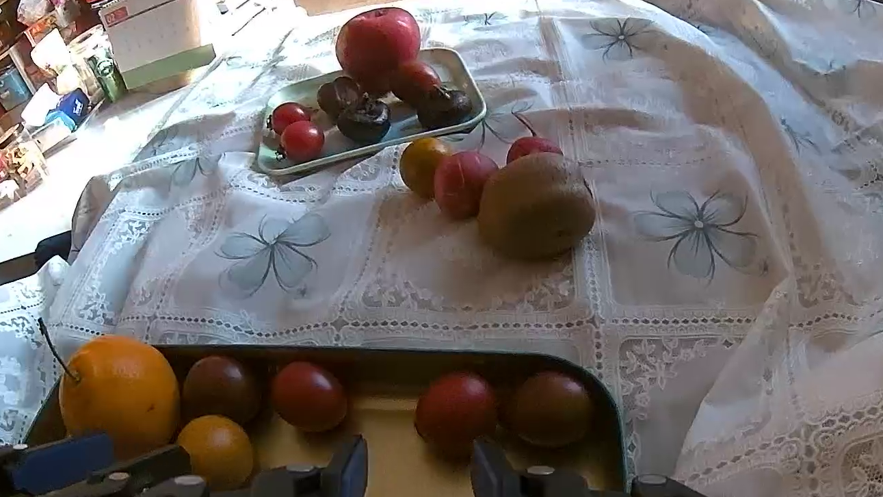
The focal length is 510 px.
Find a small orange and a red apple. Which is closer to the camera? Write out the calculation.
Small orange: at (423, 165), depth ≈ 31.0 cm
Red apple: at (377, 42), depth ≈ 37.6 cm
Compare the depths: 31.0 < 37.6
Closer: small orange
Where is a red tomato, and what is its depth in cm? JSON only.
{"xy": [454, 413], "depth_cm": 21.1}
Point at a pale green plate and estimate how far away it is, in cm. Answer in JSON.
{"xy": [473, 110], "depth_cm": 37.2}
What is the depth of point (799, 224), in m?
0.231
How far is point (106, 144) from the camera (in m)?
0.799
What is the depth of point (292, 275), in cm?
30.3
